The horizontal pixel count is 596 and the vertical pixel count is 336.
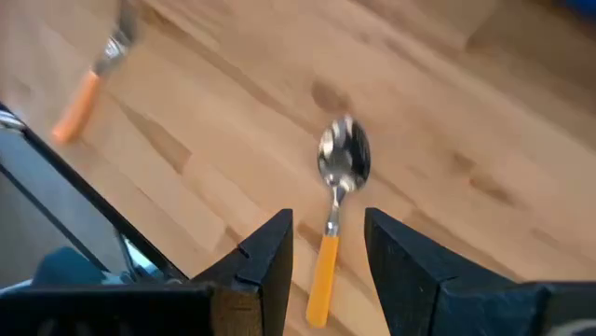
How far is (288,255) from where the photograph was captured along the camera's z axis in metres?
0.085

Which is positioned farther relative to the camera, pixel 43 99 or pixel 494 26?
pixel 43 99

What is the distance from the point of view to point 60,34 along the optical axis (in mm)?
332

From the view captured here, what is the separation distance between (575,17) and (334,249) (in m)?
0.216

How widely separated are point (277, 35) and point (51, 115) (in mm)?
323

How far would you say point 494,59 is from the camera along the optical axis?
0.187m

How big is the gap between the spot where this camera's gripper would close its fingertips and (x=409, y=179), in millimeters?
133

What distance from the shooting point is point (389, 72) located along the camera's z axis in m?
0.212

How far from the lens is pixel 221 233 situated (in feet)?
1.005

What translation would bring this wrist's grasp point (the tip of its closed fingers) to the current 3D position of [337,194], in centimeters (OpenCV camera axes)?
(1.7, 0.3, 13.6)

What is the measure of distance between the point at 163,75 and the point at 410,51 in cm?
22.5

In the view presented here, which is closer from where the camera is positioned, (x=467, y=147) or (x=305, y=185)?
(x=467, y=147)

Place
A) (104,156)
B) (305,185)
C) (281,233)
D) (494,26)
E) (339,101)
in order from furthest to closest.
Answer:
(104,156), (305,185), (339,101), (494,26), (281,233)

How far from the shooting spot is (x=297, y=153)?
25.3 cm

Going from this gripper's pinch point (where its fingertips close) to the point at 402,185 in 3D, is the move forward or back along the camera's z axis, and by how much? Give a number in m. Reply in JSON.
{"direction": "forward", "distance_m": 0.117}

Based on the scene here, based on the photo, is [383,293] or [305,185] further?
[305,185]

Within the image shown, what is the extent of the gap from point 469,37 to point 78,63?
38.4cm

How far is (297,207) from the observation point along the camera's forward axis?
26.5 centimetres

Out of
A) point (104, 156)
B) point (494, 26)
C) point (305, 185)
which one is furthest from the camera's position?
point (104, 156)

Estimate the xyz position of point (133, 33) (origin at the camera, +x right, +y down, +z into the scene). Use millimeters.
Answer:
(-166, -131, 292)

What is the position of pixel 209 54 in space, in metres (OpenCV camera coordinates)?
(-0.084, -0.100, 0.265)

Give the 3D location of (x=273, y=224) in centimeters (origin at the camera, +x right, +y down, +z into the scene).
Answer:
(-0.9, 1.6, 8.8)

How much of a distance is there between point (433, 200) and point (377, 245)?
0.147m

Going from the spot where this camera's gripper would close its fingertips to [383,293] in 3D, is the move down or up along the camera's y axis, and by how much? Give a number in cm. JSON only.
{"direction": "down", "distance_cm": 1.8}

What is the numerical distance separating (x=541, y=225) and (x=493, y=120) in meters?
0.076

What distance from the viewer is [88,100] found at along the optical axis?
1.097 ft

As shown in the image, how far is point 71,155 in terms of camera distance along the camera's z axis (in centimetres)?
37.2
